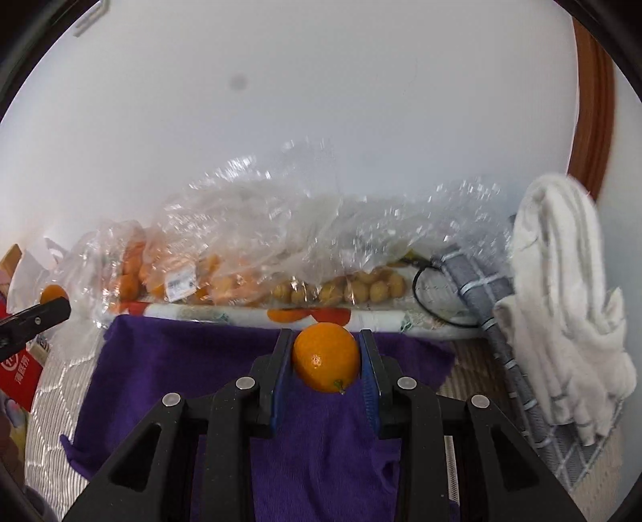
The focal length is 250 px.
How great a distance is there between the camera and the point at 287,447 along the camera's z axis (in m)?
0.17

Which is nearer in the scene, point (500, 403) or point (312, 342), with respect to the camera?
point (312, 342)

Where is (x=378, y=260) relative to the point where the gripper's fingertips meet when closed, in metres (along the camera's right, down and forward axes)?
(0.047, -0.048, 0.095)

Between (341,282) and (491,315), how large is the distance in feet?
0.53

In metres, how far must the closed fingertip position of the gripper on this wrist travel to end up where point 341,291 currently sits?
0.14

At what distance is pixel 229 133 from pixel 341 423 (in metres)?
0.33

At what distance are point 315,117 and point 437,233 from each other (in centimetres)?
18.6

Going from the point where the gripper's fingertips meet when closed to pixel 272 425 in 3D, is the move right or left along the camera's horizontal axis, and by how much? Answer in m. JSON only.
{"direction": "left", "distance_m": 0.018}

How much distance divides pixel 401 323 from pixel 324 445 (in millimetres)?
131

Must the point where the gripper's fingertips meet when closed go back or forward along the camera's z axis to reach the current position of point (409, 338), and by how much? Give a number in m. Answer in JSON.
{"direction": "forward", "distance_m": 0.076}

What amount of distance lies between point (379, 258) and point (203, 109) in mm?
270

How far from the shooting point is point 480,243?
0.779 ft

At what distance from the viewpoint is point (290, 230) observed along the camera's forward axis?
0.26m

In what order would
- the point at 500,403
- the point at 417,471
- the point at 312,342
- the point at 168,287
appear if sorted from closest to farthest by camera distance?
1. the point at 417,471
2. the point at 312,342
3. the point at 500,403
4. the point at 168,287

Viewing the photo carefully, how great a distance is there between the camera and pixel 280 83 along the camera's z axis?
21.4 centimetres

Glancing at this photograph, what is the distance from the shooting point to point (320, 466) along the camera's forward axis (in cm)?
15.2

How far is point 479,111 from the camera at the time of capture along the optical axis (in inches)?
8.79

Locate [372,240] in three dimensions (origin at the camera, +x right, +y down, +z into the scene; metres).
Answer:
(0.041, -0.029, 0.217)

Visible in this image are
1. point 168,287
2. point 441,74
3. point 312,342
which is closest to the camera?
point 312,342

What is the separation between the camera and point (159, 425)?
0.05 metres

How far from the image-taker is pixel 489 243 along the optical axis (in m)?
0.23

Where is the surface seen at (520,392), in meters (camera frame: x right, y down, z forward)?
(0.167, 0.102, 0.144)

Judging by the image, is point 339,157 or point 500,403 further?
point 339,157

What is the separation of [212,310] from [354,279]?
0.16 m

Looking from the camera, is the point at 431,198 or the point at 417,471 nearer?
the point at 417,471

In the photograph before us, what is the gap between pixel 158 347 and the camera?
0.738 ft

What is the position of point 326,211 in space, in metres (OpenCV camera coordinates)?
(0.001, -0.062, 0.245)
